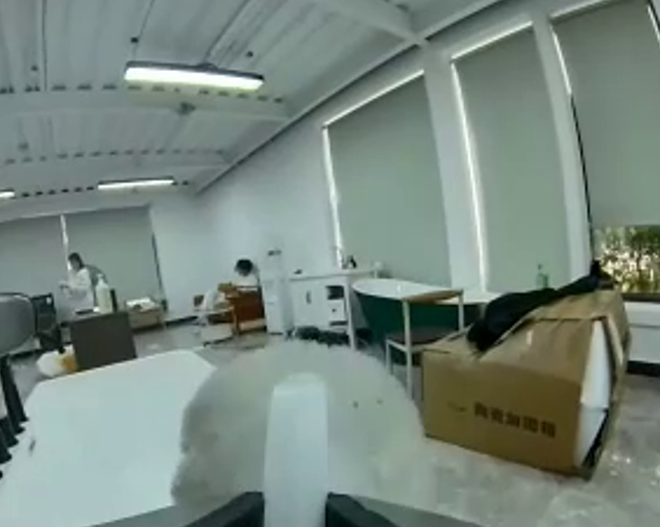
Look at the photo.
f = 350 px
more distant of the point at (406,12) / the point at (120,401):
The point at (406,12)
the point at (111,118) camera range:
3.5m
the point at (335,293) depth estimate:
3.5m
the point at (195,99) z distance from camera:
3.5m
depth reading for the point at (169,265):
5.1m
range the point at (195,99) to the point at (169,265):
2.6m
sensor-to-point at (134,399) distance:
1.0m
